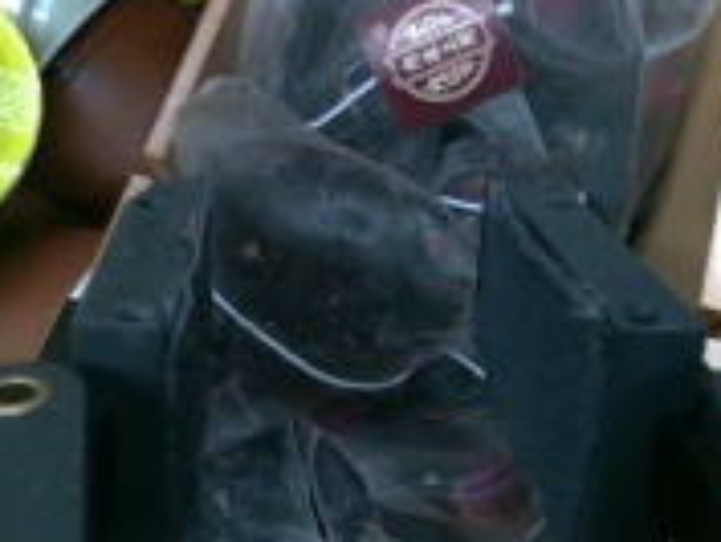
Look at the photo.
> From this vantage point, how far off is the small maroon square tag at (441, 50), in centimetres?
13.2 centimetres or so.
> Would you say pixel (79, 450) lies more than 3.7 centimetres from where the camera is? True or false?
True
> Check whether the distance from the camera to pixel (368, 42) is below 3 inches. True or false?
False
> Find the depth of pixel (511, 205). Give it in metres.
It's roughly 0.095 metres from the lens.
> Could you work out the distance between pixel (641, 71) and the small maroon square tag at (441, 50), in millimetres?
I get 28 millimetres.
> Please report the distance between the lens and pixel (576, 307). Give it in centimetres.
Somewhere near 7.8 centimetres.
